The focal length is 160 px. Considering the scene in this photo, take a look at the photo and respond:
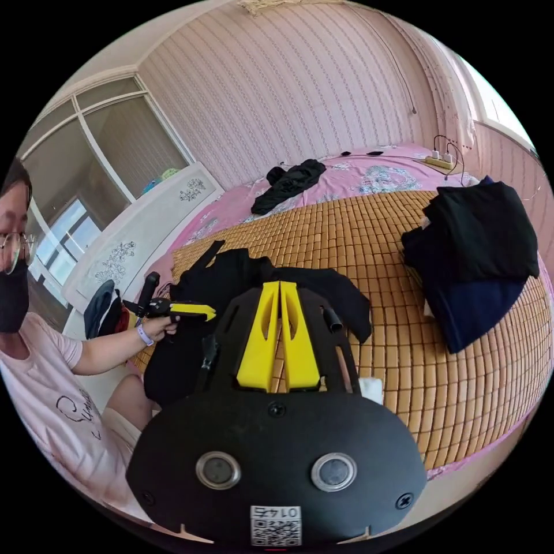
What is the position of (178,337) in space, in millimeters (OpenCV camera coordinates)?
(-326, 183, 456)

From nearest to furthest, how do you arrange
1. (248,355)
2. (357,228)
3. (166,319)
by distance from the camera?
(248,355) < (166,319) < (357,228)

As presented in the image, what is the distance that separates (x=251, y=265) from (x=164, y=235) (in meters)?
1.142

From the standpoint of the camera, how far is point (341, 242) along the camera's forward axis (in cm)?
44.1

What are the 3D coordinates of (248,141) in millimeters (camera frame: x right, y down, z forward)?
(-297, -1449, 1285)

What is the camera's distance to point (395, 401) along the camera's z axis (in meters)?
0.174

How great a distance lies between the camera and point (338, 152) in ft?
3.925

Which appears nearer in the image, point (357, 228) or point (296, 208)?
point (357, 228)

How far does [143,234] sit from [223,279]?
3.458 ft

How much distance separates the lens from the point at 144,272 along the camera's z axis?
3.290ft

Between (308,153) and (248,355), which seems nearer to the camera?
(248,355)

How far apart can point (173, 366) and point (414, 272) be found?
685 mm

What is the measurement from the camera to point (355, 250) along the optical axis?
40.6 cm

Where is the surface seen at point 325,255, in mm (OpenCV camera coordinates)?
(136, -73, 437)

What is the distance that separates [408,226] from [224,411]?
56.4cm

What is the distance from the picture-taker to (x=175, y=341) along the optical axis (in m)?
0.453

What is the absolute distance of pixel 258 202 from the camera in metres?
0.827

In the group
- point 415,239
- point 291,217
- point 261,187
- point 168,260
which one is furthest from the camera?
point 261,187

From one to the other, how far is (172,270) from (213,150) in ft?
4.900

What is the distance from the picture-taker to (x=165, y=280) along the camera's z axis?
0.733 m

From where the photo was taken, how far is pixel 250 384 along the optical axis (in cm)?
5.7

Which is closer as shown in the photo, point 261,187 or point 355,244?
point 355,244

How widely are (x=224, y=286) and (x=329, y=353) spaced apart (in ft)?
1.666
